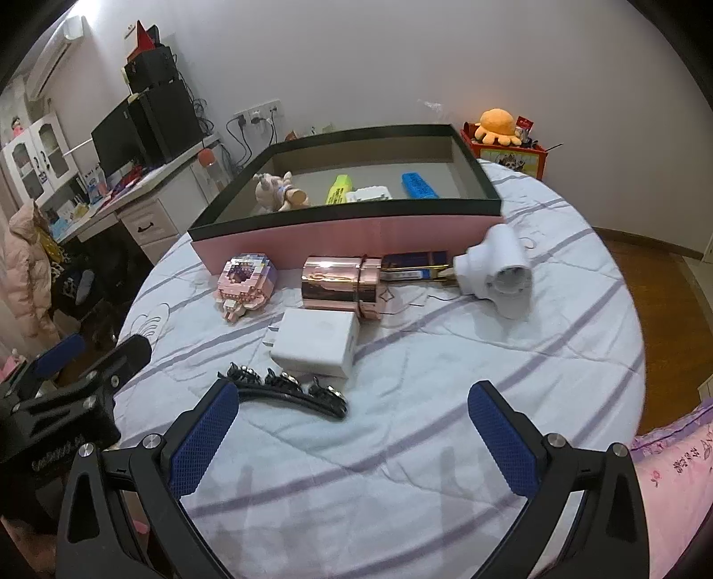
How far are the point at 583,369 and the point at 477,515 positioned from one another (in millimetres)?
116

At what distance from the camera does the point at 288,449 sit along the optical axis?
142mm

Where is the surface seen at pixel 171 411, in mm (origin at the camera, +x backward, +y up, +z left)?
(-166, -81, 138)

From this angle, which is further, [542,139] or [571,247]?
[542,139]

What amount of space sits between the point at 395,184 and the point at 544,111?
1.140 meters

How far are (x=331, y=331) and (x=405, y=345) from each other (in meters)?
0.049

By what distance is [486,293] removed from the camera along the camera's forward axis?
0.588 ft

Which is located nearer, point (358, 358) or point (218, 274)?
point (358, 358)

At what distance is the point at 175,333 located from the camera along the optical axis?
218 mm

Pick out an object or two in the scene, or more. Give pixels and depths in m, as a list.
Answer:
- black jewelled hair clip (290, 392): 0.159 m
- white square charger (319, 340): 0.169 m
- striped round table (445, 422): 0.137 m
- pink black-rimmed box (357, 222): 0.202 m

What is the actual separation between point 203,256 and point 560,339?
0.322 meters

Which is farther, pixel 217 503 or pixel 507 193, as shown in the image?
pixel 507 193

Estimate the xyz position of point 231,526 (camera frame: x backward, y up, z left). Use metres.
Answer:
(-0.110, -0.129, 0.070)

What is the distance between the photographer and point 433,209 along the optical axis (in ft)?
0.604

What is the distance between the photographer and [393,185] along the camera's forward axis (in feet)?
1.027

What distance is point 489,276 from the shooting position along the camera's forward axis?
0.162 meters

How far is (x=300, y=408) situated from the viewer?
0.523 feet

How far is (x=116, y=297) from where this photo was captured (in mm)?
1323
